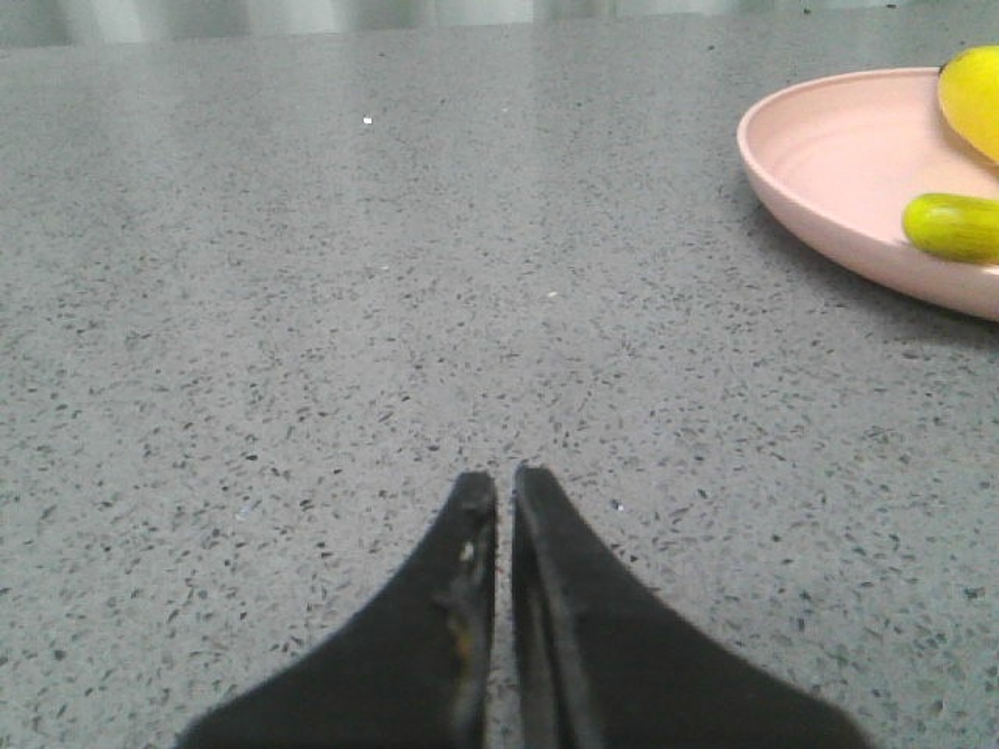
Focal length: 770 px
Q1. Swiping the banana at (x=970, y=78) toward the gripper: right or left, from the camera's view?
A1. left

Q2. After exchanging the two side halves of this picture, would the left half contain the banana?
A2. yes

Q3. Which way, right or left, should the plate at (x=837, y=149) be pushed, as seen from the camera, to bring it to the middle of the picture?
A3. left

